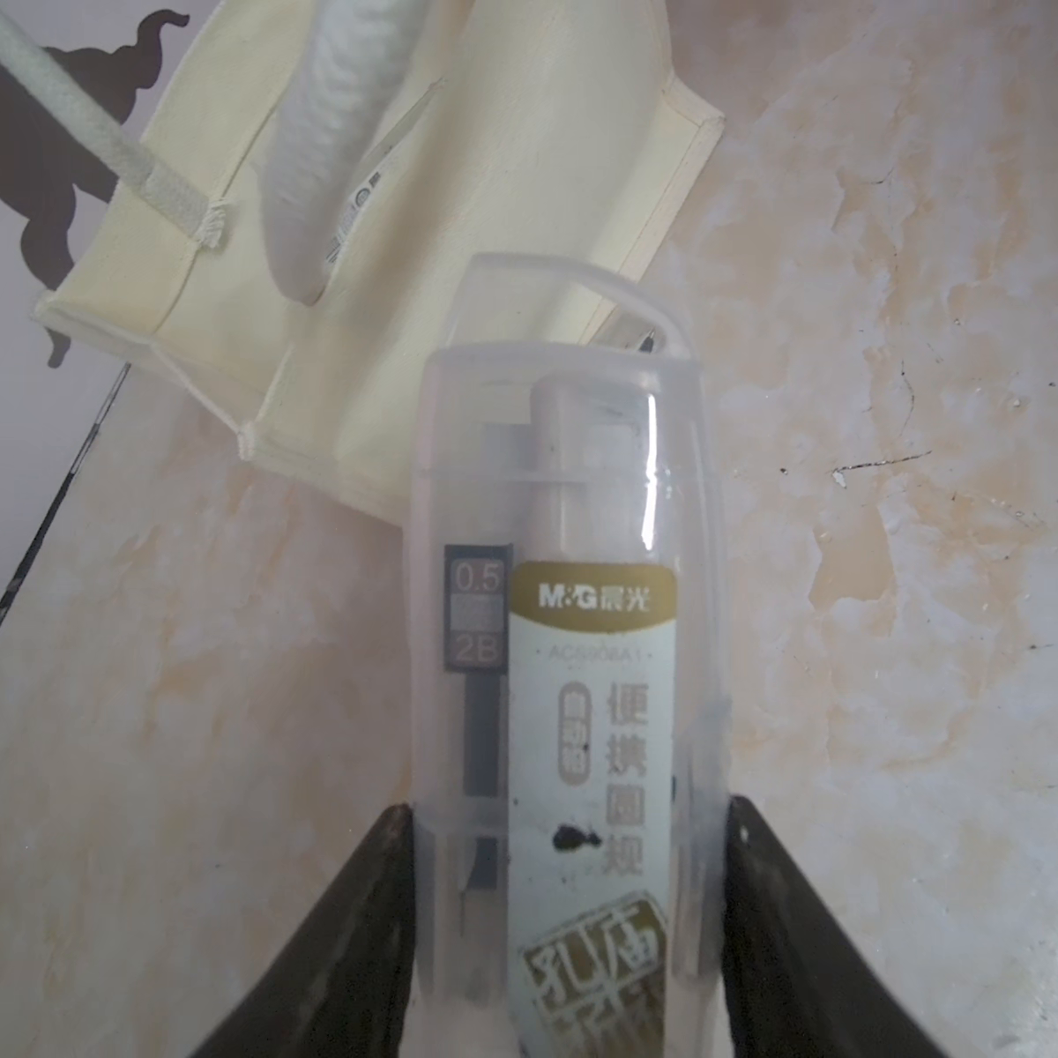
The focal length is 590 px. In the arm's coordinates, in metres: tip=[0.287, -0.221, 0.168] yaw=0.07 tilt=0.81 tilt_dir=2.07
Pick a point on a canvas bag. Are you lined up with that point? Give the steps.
Canvas bag: at (541, 145)
Going straight down, the gripper lands at: (557, 841)
Offset right in the image: about -0.028 m
Offset up in the image: about 0.184 m
Image right, in the arm's axes = (cos(yaw), sin(yaw)) = (cos(0.07), sin(0.07)) = (0.998, 0.070)
Image up, in the arm's axes = (-sin(yaw), cos(yaw)) = (-0.070, 0.998)
Move = offset right * image right + offset up * image up = -0.028 * (0.998, 0.070) + 0.184 * (-0.070, 0.998) = (-0.041, 0.182) m
Goal = tip + move = (0.287, -0.221) + (-0.041, 0.182) = (0.246, -0.039) m
Distance to move = sqrt((-0.041)^2 + 0.182^2) = 0.187 m
Lined up (within 0.02 m)? 0.187 >= 0.02, so no
